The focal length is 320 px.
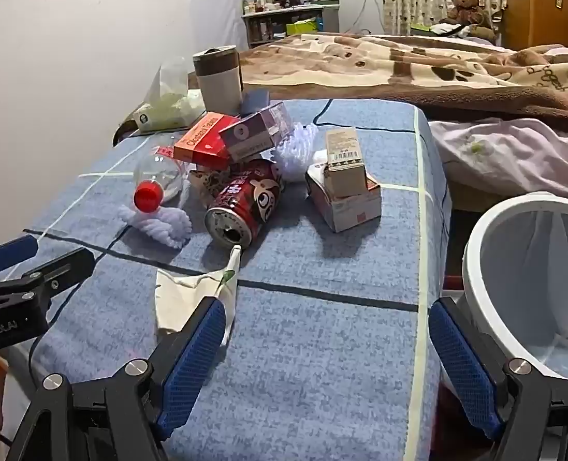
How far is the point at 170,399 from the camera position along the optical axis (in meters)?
0.070

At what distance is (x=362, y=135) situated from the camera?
0.432m

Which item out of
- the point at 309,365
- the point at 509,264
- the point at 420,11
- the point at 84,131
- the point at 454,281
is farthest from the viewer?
the point at 420,11

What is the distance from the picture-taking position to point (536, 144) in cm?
50.2

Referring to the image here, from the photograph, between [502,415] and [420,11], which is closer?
[502,415]

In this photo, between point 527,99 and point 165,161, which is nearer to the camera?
point 165,161

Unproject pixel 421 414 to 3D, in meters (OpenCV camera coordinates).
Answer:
(0.079, 0.112, 0.156)

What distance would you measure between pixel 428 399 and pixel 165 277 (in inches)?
8.56

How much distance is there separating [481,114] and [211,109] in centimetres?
57.1

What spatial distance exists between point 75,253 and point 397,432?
0.217 m

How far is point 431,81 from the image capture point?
810mm

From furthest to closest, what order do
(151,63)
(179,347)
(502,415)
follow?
(151,63) → (179,347) → (502,415)

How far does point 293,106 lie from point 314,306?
0.449 metres

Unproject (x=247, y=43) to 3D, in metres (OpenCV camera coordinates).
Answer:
(-0.355, -1.600, 2.408)

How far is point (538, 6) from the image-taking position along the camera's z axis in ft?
3.592

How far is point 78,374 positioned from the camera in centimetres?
20.3

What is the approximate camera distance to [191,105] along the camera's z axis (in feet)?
1.938

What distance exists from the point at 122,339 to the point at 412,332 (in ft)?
0.739

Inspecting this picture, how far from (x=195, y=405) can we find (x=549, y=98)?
86.6 centimetres

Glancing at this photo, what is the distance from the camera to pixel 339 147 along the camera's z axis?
27.8cm

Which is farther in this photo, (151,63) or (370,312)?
(151,63)

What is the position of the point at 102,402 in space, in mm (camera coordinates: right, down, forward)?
(-50, 45, 66)

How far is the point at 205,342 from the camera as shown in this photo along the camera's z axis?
0.098 metres
